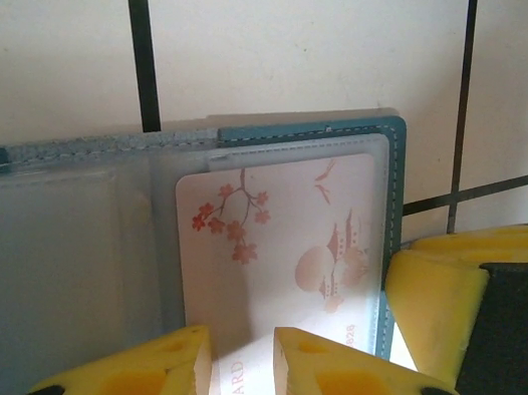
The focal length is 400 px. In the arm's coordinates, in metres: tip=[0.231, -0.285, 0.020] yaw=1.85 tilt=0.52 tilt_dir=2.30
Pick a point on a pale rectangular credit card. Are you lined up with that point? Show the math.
Pale rectangular credit card: pixel (287, 249)
Spot straight below the gripper: (224, 327)
Error right in the picture: about 0.019 m
Error up in the picture: about 0.018 m
Picture right, in the arm's axes = (cos(yaw), sin(yaw)) = (cos(1.85), sin(1.85)) = (-0.276, 0.961)
Picture up, in the arm's axes = (-sin(yaw), cos(yaw)) = (-0.961, -0.276)
Move = error right * picture right + error up * picture up = 0.019 * (-0.276, 0.961) + 0.018 * (-0.961, -0.276) = (-0.023, 0.013) m
New position = tip + move = (0.231, -0.285) + (-0.023, 0.013) = (0.208, -0.272) m
Distance to move = sqrt((-0.023)^2 + 0.013^2) = 0.026 m
Lined up (within 0.02 m)? 0.026 >= 0.02, so no
